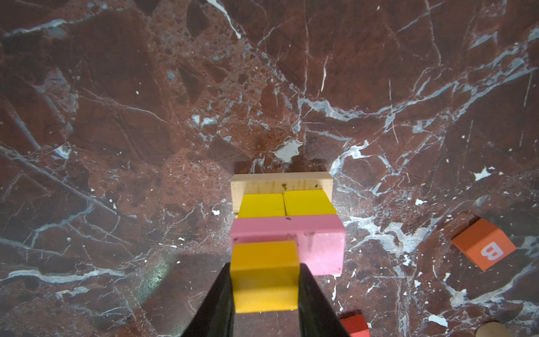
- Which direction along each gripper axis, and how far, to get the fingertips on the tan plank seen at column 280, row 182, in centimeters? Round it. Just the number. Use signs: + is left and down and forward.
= [-1, -2, 6]
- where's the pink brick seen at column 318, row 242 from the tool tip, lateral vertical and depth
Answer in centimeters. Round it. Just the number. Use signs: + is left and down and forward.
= [-3, -1, 1]
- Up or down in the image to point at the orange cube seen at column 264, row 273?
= up
